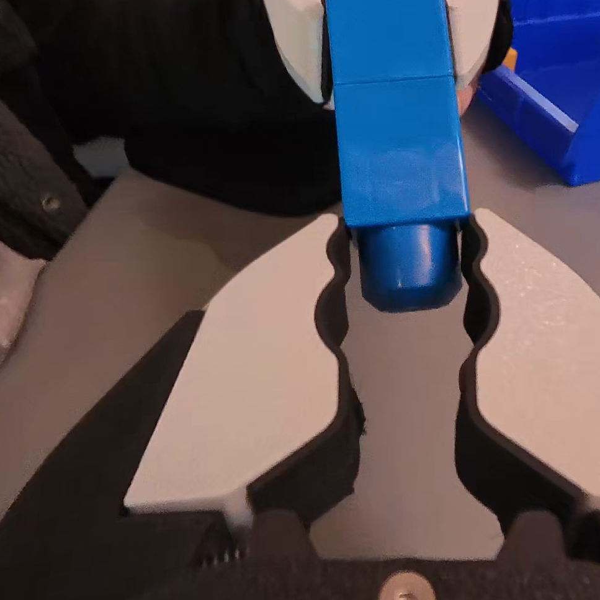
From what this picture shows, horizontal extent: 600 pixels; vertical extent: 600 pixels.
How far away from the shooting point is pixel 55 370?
28.4 cm

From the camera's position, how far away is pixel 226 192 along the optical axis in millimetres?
355

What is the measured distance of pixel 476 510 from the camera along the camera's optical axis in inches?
8.03

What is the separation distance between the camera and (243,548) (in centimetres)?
7.3

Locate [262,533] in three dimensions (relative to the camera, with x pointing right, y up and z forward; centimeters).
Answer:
(-0.3, -2.7, 6.3)

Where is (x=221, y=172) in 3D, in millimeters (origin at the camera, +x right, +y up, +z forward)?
(-49, 90, 359)

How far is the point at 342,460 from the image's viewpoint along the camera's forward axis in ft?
0.256

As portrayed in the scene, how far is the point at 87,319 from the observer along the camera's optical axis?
0.304 meters

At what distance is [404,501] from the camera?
0.212 metres

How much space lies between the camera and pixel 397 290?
0.385 feet

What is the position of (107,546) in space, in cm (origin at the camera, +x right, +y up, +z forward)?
(-2.0, -2.8, 6.7)

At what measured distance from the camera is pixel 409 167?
0.118 m
